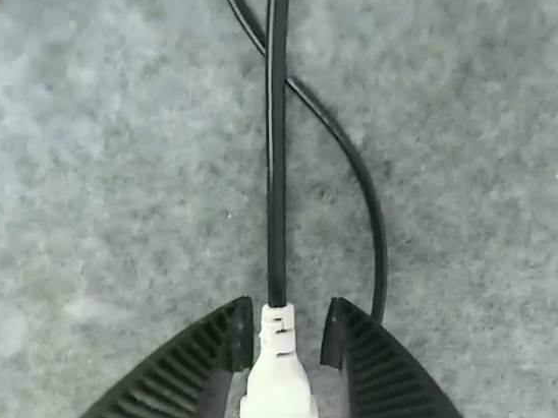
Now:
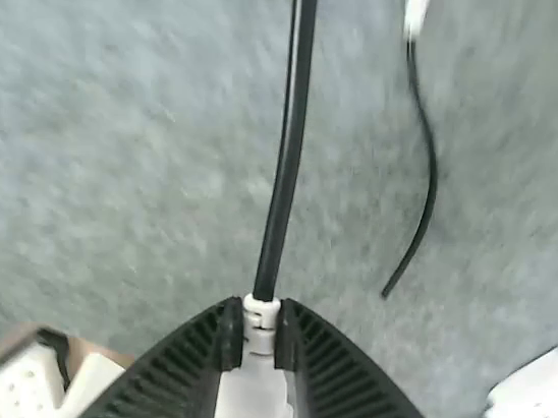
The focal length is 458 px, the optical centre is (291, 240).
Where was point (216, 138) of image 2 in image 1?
out of view
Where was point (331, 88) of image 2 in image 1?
[134, 113]
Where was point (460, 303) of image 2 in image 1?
[492, 344]
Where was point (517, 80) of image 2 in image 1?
out of view
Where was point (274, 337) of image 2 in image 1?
moved
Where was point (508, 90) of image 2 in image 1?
out of view
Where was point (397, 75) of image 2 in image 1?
[231, 49]
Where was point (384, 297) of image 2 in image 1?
hidden
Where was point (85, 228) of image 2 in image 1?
out of view
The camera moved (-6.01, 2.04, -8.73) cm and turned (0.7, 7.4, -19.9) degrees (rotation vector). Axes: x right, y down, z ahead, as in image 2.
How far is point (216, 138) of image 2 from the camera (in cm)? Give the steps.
Same point in image 1: out of view, so can't triangulate
Depth by eye ≈ 20.4 cm
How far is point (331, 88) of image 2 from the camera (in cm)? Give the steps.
Same point in image 1: (134, 113)
Lens distortion: small
With the camera's turn undone = (134, 113) rotated by (-0.7, -7.4, 19.9) degrees = (122, 55)
Shift in x = 122 − 331 = -209 px
Pixels from centre = 122 − 291 = -169 px
Depth = (focal length × move right − pixels from centre × move ahead) ÷ shift = (458 × (-6.01) − (-169) × (-8.73)) ÷ (-209) = (-2752.58 − 1475.37) ÷ (-209) = -4227.95 ÷ (-209) = 20.2 cm
